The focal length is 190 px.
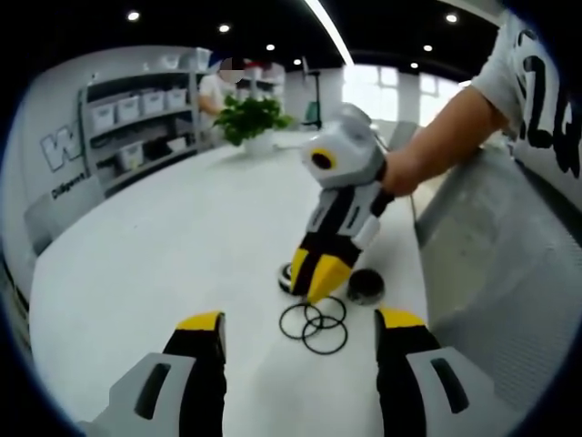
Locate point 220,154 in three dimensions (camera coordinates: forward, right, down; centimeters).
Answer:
(103.6, -45.1, -41.2)

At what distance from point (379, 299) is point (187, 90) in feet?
9.06

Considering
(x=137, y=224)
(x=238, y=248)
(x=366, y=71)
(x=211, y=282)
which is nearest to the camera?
(x=211, y=282)

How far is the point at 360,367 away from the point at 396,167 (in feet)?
0.71

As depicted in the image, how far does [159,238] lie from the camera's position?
0.32 metres

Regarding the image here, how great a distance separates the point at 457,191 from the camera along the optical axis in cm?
23.5

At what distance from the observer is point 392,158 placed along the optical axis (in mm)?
209

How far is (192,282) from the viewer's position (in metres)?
0.23

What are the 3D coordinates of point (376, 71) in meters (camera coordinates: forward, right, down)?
(3.340, 1.975, -3.731)

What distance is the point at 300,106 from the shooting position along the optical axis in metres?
4.09

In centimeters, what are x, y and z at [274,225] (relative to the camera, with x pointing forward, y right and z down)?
(34.2, -3.9, 0.3)

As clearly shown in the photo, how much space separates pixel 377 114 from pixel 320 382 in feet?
16.63

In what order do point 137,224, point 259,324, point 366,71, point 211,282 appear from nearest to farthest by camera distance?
point 259,324, point 211,282, point 137,224, point 366,71

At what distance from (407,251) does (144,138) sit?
2.82m

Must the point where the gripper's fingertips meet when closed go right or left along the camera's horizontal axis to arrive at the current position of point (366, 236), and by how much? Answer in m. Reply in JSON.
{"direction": "right", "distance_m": 0.060}

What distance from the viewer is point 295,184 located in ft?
1.67

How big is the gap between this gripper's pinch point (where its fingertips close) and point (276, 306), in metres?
0.09

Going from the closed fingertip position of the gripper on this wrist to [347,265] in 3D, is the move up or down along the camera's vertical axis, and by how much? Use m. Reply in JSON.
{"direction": "up", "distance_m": 0.021}

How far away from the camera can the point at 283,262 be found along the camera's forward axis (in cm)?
26.0

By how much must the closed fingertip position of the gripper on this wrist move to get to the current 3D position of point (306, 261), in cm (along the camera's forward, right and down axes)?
(8.2, 0.6, -1.9)

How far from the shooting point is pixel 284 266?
225mm

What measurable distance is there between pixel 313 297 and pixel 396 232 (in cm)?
21.7

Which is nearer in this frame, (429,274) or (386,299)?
(386,299)

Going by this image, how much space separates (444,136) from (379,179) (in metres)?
0.14

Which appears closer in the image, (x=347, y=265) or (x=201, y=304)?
(x=347, y=265)

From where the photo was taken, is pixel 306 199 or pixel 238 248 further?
pixel 306 199

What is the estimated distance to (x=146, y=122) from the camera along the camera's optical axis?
5.306 feet
